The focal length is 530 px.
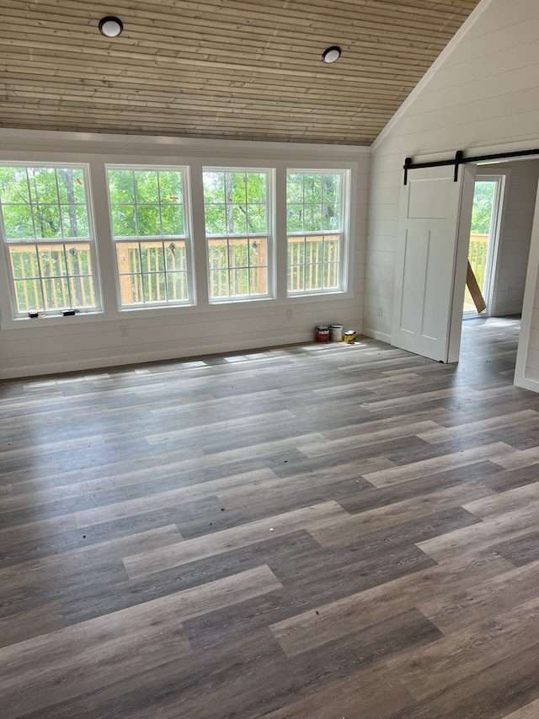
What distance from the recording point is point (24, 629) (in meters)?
2.13

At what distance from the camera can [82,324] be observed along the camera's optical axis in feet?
18.1

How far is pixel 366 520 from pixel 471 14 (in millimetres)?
4549

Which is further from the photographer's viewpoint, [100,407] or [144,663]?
[100,407]

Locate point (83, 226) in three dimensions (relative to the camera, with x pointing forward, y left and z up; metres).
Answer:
(5.42, 1.90, 1.36)

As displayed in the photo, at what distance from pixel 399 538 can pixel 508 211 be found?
6.53 metres

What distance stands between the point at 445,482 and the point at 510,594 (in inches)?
38.4

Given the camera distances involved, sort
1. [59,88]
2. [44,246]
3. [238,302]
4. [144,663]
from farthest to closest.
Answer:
1. [238,302]
2. [44,246]
3. [59,88]
4. [144,663]

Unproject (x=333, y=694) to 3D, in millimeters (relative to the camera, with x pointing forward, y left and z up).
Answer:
(1822, -219, -1152)

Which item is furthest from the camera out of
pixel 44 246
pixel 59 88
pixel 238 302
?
pixel 238 302

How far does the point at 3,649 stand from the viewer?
203 cm

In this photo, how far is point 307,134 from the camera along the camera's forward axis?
19.7 feet

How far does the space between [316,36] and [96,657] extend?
4.72 meters

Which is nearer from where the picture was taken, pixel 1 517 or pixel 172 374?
pixel 1 517

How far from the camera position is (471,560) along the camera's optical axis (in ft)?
8.25

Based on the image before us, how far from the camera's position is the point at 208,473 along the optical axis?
3.38 meters

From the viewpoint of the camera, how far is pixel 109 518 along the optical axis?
2.90 m

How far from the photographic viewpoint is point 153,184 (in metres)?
5.62

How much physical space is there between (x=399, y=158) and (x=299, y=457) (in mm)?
3993

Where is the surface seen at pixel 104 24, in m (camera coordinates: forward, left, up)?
(3.84, 1.19, 2.42)

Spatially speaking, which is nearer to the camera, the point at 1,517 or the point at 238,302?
the point at 1,517

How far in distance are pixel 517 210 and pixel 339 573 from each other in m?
7.04

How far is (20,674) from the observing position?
192 cm
